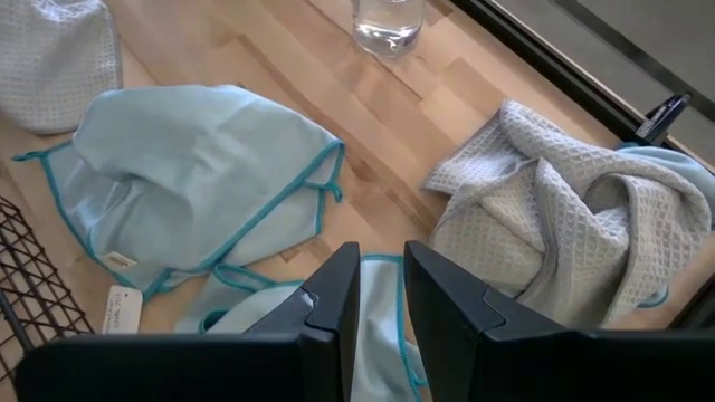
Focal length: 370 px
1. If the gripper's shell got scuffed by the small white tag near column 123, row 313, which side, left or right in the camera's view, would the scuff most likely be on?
Left.
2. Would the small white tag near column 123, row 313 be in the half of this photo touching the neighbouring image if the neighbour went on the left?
Yes.
